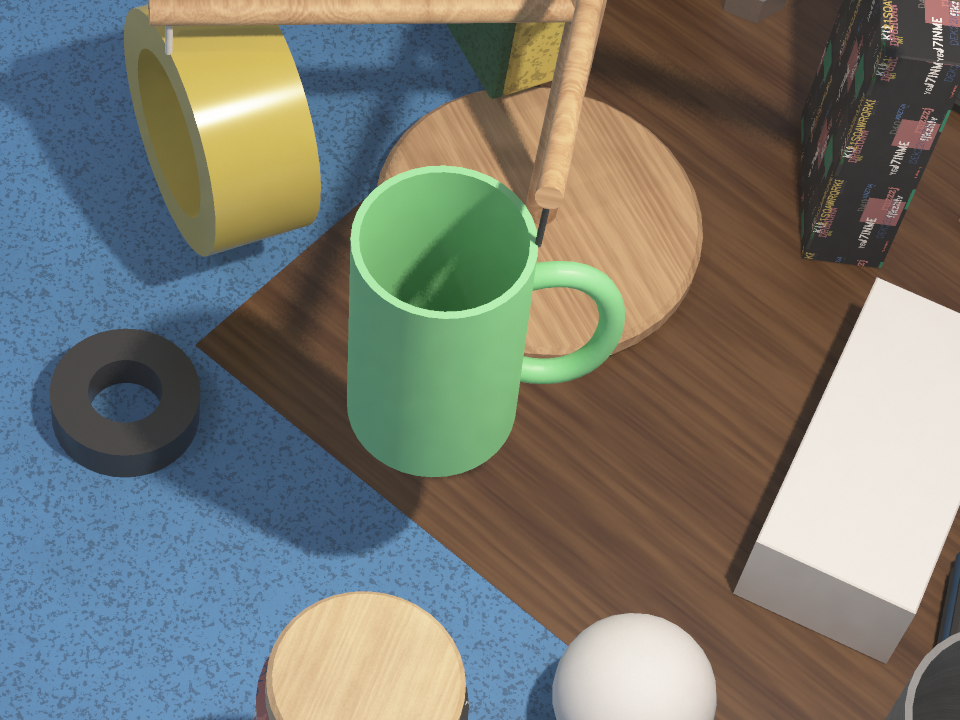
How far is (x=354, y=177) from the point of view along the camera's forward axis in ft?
3.709

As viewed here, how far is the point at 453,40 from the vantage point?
118.3 cm

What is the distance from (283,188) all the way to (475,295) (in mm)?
121

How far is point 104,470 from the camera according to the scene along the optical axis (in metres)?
1.025

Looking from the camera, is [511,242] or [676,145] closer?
[511,242]

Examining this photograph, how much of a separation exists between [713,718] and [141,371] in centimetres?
29.4

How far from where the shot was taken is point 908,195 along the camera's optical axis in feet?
3.565

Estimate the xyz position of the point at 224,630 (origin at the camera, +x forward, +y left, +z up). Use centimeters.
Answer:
(99.5, 10.7, -11.4)

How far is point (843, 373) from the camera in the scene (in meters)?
1.041

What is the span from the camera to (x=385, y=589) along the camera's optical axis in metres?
1.014

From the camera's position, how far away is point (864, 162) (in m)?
1.069

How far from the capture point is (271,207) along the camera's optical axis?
100.7 cm

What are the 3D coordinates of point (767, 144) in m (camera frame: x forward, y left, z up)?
(1.170, -0.142, 0.106)

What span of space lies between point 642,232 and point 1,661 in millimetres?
357

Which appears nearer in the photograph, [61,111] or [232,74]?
[232,74]

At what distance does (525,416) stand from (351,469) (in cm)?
8.4

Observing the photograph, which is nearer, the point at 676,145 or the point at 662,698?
the point at 662,698
